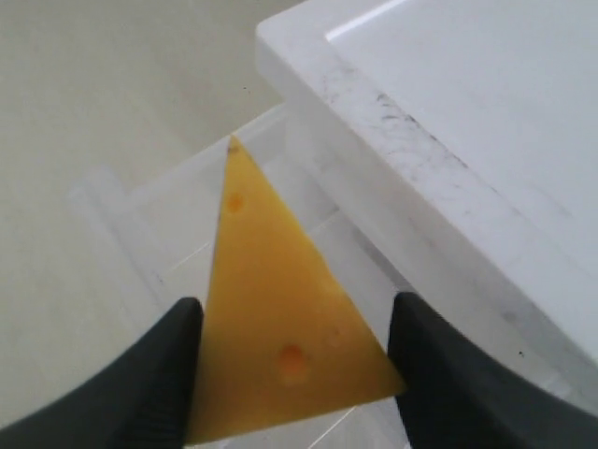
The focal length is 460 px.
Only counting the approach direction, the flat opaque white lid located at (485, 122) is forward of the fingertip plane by 54mm.
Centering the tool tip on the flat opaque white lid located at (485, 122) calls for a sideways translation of 65mm to the right.
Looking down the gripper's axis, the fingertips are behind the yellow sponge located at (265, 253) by 6mm.
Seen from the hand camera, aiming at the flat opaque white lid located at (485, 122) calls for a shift up.
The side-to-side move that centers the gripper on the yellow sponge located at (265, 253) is 7mm to the left.
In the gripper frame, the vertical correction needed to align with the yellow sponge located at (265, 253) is 19mm up.
